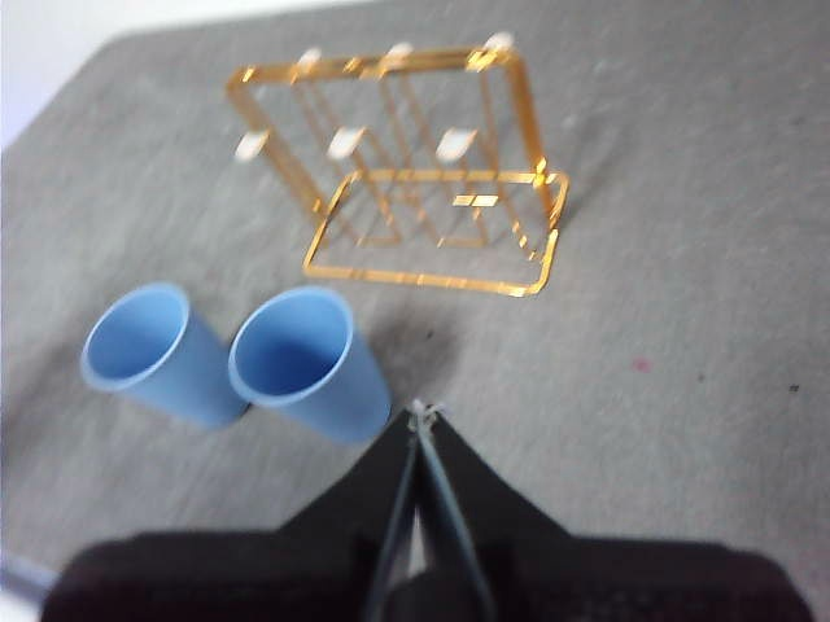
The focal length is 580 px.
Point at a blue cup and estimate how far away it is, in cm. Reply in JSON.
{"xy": [301, 362], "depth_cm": 42.9}
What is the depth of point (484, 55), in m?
0.353
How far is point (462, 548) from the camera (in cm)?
8.1
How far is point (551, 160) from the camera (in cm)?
52.7
